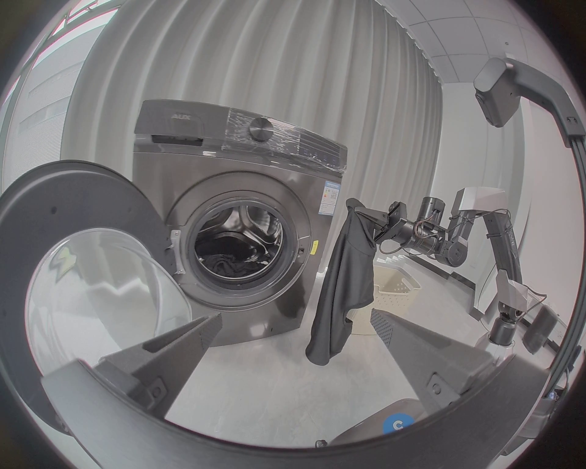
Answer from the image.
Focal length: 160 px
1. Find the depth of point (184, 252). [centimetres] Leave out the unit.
37.1
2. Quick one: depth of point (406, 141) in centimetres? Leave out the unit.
117.8
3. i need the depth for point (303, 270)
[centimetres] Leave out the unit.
57.6
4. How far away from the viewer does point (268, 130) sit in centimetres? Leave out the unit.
33.2
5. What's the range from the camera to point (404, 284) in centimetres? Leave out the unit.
78.0
